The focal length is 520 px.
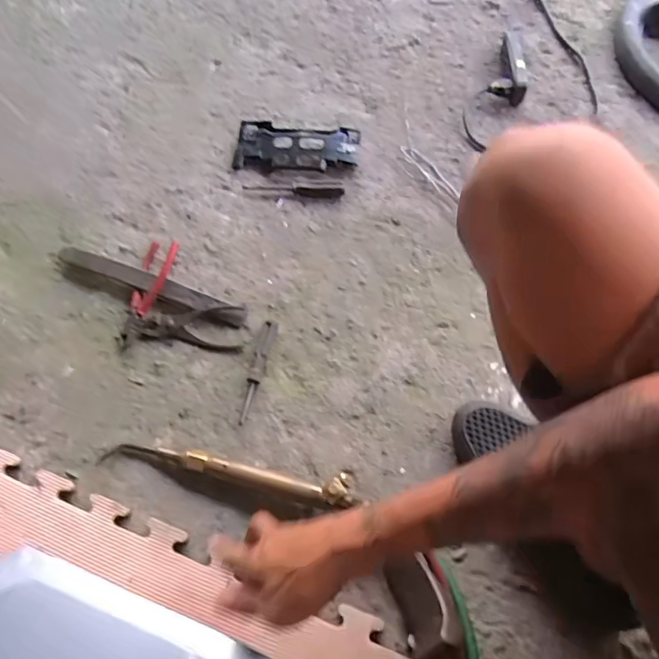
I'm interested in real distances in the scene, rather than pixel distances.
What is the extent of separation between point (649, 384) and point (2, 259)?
873mm

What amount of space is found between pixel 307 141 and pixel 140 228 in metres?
0.307

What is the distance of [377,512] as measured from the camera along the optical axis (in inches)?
13.59

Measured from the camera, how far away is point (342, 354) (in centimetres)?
71.6

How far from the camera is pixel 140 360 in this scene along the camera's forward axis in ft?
2.378

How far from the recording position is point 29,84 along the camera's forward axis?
3.241 feet

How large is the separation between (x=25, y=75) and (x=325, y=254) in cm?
72.4

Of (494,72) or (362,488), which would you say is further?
(494,72)

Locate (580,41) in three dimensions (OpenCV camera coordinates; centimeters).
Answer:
(49.6, -56.8, 102.3)

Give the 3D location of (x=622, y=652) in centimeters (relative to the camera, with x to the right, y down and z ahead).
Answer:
(30.9, 34.0, 54.6)

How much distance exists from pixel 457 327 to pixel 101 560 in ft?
1.738

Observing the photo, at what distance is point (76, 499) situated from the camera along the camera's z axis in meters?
0.629

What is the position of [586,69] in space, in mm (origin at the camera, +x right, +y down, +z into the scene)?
(486, -492, 980)

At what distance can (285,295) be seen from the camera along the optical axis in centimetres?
76.3

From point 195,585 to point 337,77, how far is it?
86.4cm

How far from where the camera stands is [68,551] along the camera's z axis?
0.591 m

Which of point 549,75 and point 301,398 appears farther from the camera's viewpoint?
point 549,75

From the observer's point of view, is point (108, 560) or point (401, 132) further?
point (401, 132)

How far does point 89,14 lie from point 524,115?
90.6 centimetres

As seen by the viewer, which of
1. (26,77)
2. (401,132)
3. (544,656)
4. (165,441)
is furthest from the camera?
(26,77)

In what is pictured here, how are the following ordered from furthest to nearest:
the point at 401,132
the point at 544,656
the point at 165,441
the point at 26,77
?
1. the point at 26,77
2. the point at 401,132
3. the point at 165,441
4. the point at 544,656

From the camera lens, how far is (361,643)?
21.28 inches

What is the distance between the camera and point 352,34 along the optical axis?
1.010 meters
